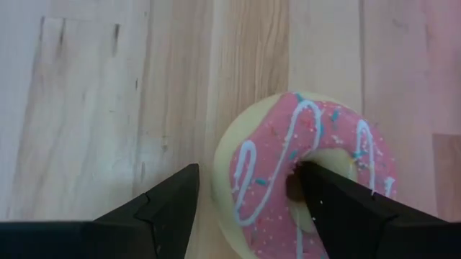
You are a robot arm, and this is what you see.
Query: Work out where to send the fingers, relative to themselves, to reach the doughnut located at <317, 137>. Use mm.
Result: Estimate: 25 mm to the right, 21 mm up and 7 mm back.
